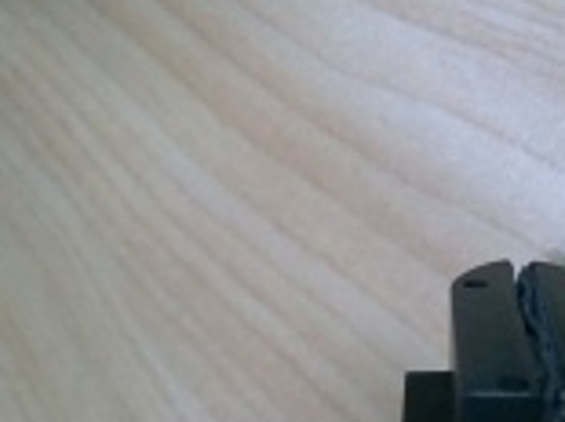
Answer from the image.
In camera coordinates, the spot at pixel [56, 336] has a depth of 15.0 cm.
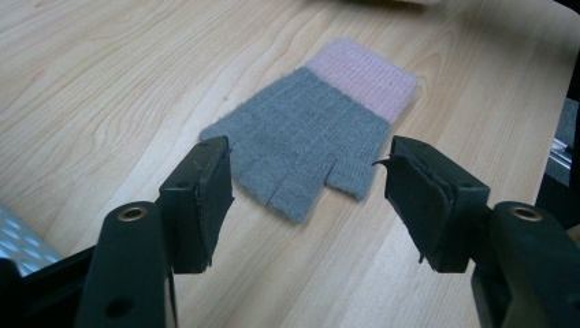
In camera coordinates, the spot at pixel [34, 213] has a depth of 17.3 cm.
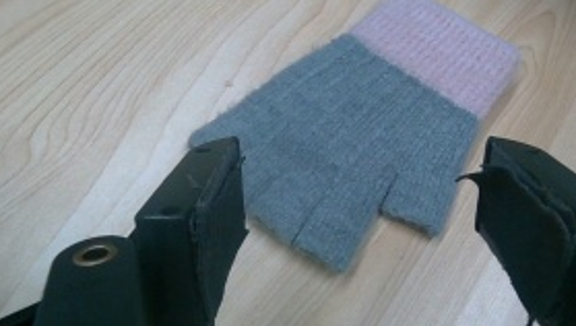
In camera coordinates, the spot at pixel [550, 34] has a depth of 25.8 cm.
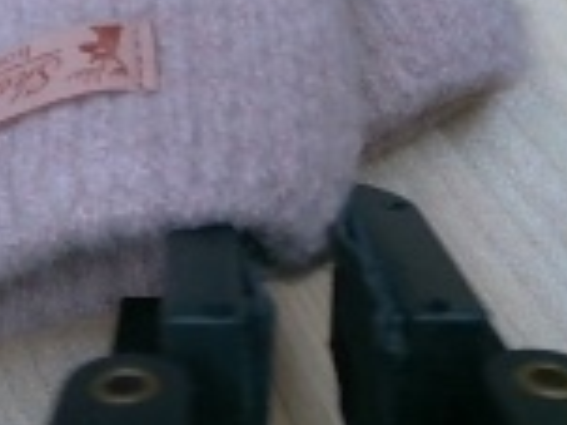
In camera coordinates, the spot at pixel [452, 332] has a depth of 7.6 cm.
